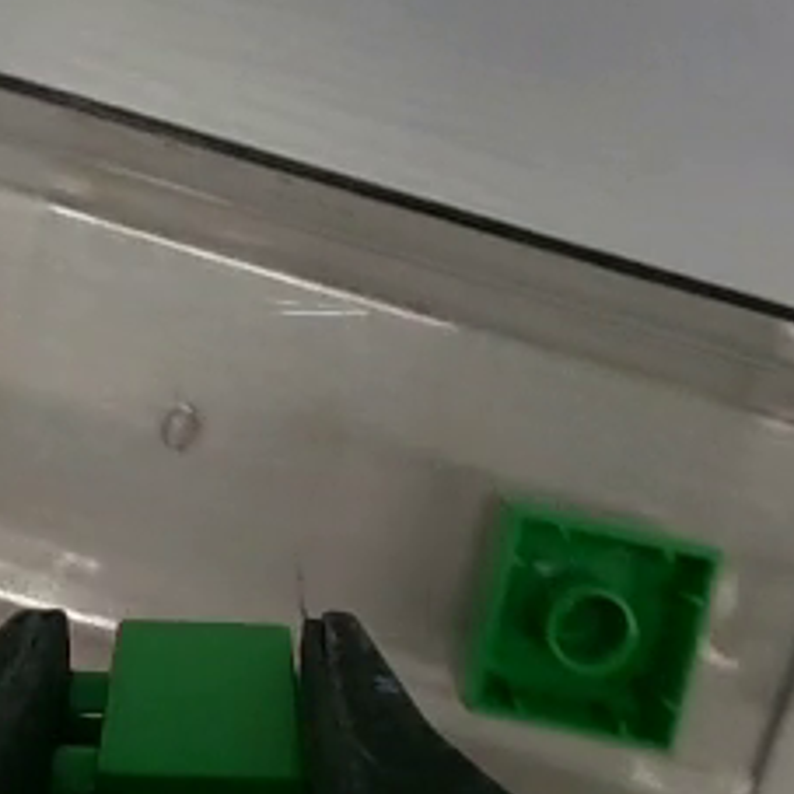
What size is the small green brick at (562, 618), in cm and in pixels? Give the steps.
Physical size ~ 3.4 cm
Edges: (481, 601), (699, 649)
Size in pixels = sqrt((699 - 481)**2 + (649 - 601)**2) = 223 px
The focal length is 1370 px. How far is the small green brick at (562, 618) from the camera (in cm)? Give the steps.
Depth = focal length * physical size / size in pixels = 1370 * 3.4 / 223 = 20.9 cm
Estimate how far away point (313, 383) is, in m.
0.23
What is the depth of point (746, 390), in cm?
22.3
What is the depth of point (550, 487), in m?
0.23
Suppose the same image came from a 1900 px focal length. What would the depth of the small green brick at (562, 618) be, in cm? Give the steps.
Depth = focal length * physical size / size in pixels = 1900 * 3.4 / 223 = 29.0 cm
